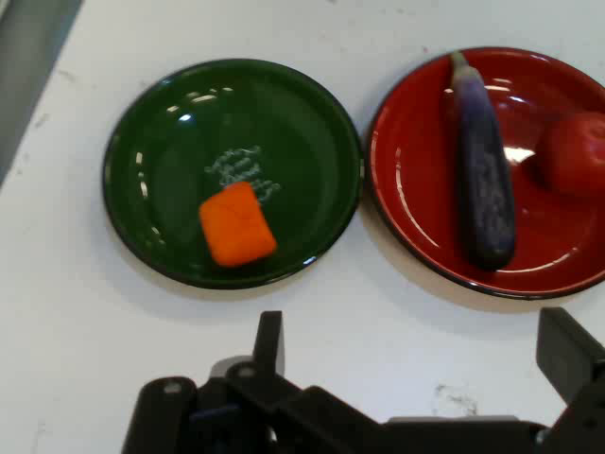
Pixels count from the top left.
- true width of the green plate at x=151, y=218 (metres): 0.221
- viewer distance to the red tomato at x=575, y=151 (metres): 0.477
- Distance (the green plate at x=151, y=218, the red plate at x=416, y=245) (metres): 0.225
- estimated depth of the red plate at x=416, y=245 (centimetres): 46.6
